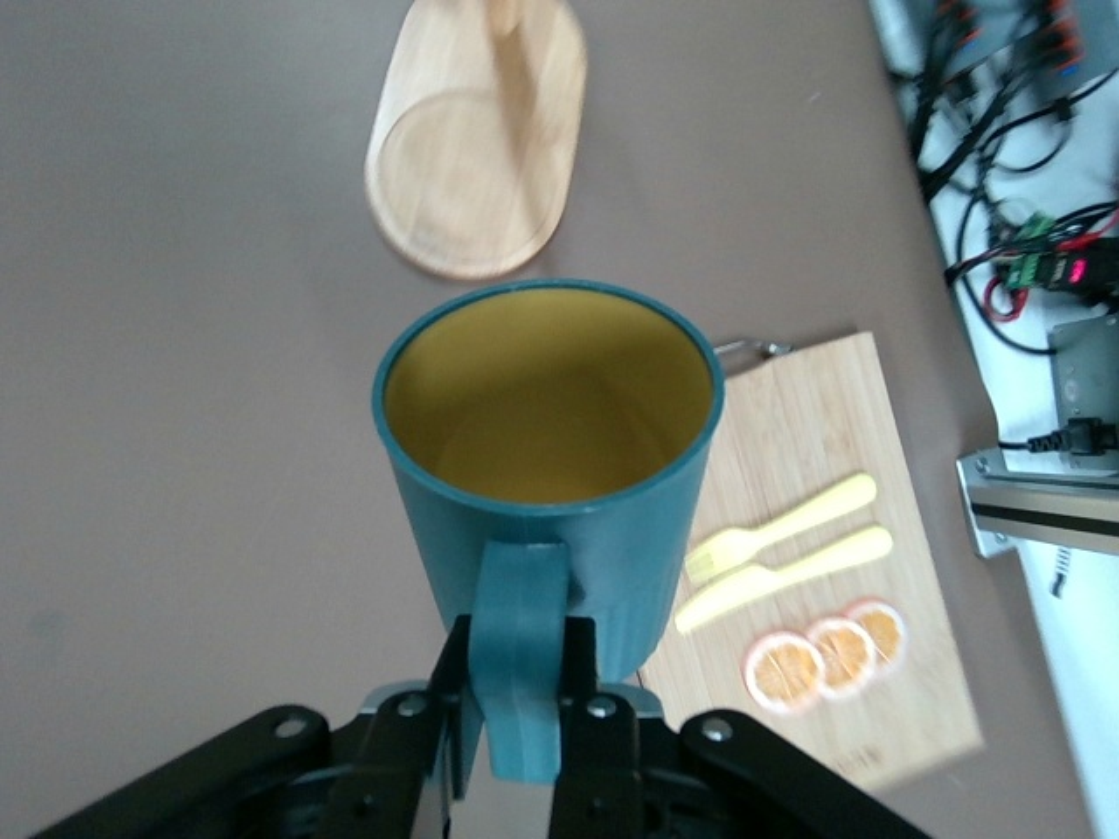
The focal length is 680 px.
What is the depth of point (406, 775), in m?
0.092
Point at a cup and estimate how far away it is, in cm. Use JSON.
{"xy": [546, 409], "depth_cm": 21.0}
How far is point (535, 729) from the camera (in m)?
0.136
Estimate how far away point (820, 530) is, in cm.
49.2
